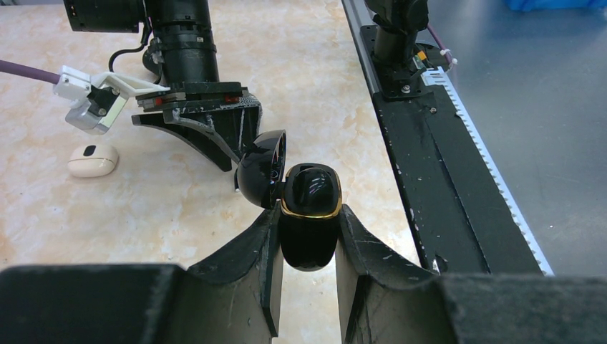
### Say whether the surface at (207, 110) is located less than 100 mm from the camera that shot this.
no

### Is the surface at (325, 56) located more distant from the camera compared to the surface at (143, 185)?
yes

### So which is further, the surface at (162, 321) or the surface at (240, 112)?
That would be the surface at (240, 112).

### Tell me the distance from the viewpoint to the surface at (102, 212). No need to be exact.
Maybe 359 mm.

### what depth is the surface at (270, 51) at
No need to be exact.
542 mm, roughly.

### Please give distance of the surface at (207, 110) from the surface at (240, 112). No need to be exact.
Around 46 mm.

